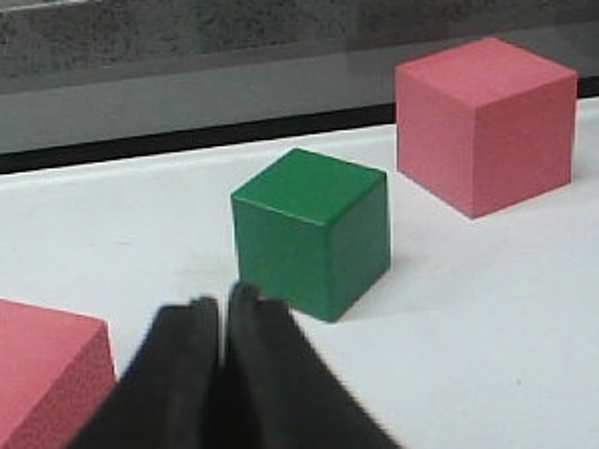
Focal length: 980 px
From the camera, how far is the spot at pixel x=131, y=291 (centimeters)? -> 44.2 cm
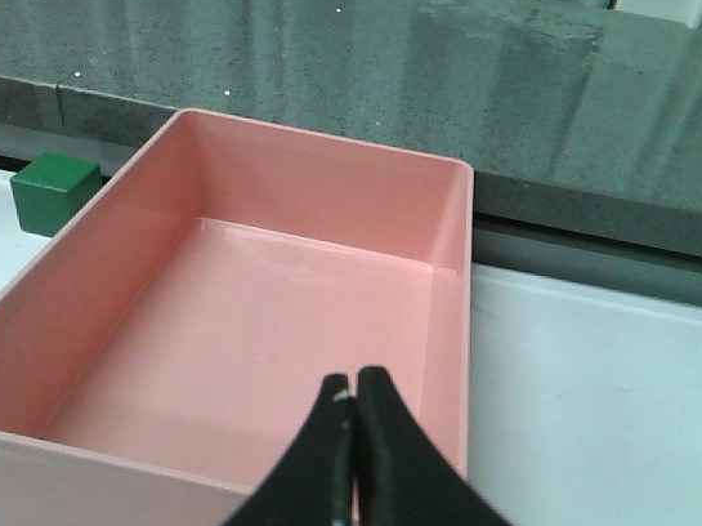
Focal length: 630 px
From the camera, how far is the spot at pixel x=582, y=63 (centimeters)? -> 78.0 cm
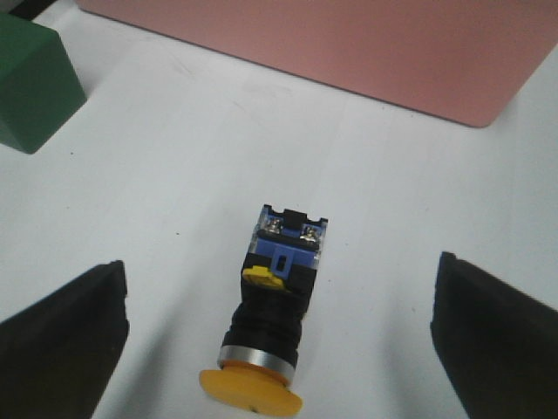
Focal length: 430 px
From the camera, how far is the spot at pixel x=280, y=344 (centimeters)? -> 15.5 cm
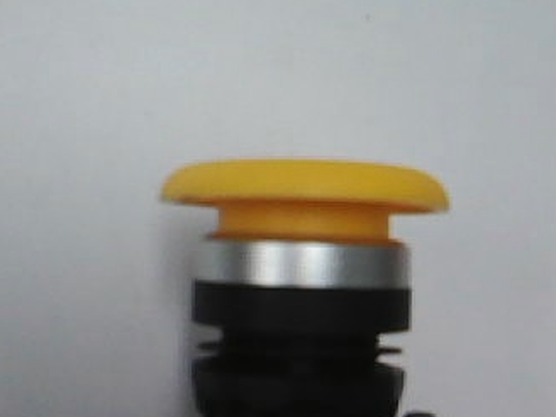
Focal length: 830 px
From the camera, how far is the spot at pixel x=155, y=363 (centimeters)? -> 14.3 cm
